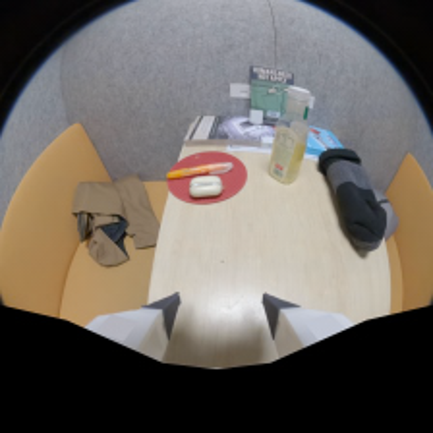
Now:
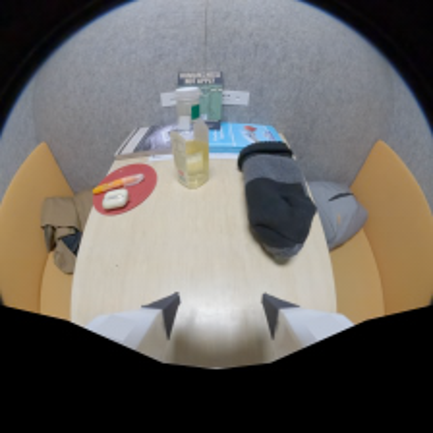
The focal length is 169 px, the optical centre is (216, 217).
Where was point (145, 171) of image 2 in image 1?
[231, 160]
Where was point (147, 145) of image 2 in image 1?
[223, 134]
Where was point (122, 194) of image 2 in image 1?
[216, 181]
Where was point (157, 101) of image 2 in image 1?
[226, 91]
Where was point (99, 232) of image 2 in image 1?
[188, 223]
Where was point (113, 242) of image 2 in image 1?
[211, 234]
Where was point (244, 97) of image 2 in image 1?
[310, 101]
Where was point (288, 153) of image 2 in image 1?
[358, 161]
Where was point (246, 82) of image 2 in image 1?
[312, 87]
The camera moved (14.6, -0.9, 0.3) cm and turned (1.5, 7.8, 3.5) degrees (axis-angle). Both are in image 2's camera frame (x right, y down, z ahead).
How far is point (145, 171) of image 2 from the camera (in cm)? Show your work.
Match in image 1: (231, 160)
Lens distortion: too large to triangulate
Depth by eye: about 38.6 cm
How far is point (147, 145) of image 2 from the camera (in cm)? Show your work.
Match in image 1: (223, 134)
Lens distortion: too large to triangulate
Depth by eye: about 43.4 cm
